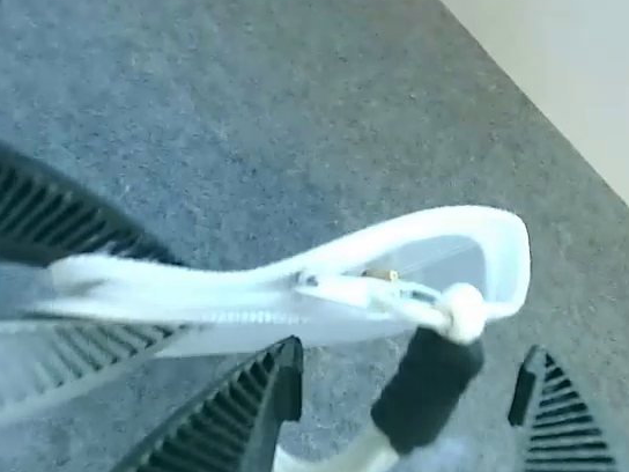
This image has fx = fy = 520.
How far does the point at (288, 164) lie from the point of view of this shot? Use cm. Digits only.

40

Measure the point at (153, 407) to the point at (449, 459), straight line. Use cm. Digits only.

18

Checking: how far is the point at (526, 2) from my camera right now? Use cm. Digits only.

48

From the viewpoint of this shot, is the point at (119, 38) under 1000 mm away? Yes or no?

Yes.

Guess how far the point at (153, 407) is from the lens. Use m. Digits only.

0.29

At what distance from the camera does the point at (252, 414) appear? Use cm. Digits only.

10

